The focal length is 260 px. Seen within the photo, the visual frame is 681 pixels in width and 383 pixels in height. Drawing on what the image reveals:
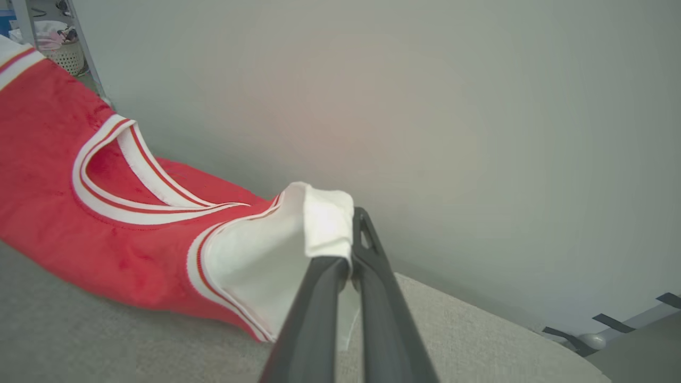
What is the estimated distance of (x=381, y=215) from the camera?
46.8cm

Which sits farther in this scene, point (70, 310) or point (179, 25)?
point (179, 25)

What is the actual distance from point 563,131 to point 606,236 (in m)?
0.166

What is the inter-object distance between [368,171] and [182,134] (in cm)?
44.4

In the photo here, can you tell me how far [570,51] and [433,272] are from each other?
0.383 meters

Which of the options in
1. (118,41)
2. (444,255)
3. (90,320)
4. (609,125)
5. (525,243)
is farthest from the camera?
(118,41)

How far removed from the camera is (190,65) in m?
0.464

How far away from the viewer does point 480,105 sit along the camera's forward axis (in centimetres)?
30.9

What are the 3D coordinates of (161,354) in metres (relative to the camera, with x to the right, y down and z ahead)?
(-0.132, 0.122, 0.188)

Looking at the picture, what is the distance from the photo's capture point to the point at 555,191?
0.327 meters

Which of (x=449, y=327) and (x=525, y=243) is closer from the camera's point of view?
(x=449, y=327)

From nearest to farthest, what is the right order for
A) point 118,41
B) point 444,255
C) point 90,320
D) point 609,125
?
point 90,320, point 609,125, point 444,255, point 118,41

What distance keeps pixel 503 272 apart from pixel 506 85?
30.2cm

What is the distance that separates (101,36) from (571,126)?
2.744ft

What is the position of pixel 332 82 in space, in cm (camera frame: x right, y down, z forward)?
(-1.1, -15.3, 37.0)

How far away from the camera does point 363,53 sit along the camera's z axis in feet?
1.087

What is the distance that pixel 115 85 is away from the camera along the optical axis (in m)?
0.601

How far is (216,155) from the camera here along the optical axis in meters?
0.576

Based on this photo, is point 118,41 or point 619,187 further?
point 118,41

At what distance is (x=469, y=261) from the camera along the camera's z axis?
446 mm

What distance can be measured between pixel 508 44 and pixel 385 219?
0.995 ft

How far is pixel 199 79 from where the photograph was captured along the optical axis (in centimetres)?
47.3

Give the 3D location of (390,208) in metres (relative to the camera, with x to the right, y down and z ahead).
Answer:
(0.087, 0.032, 0.452)
